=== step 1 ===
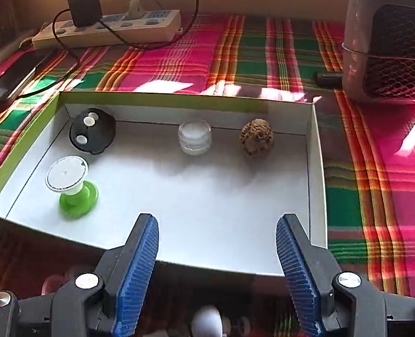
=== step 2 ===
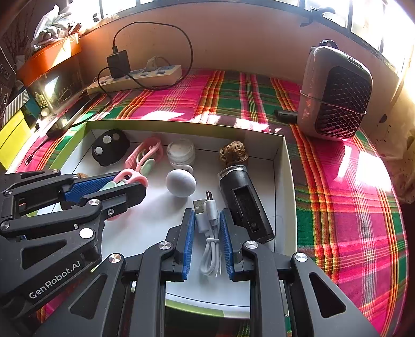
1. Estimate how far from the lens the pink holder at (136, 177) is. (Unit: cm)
13 cm.
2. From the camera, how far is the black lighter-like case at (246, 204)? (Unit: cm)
11 cm.
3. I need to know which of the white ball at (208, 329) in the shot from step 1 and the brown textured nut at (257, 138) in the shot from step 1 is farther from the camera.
The brown textured nut.
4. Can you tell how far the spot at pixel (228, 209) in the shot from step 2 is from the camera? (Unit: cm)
11 cm.
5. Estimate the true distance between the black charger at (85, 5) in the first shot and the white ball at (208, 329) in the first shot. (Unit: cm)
47 cm.
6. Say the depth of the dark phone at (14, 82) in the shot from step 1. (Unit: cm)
35 cm.
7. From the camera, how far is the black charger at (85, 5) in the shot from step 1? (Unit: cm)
40 cm.
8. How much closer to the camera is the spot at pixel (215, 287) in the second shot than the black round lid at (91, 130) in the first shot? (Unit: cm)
16 cm.
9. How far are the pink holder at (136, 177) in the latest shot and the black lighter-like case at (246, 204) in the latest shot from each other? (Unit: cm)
9 cm.
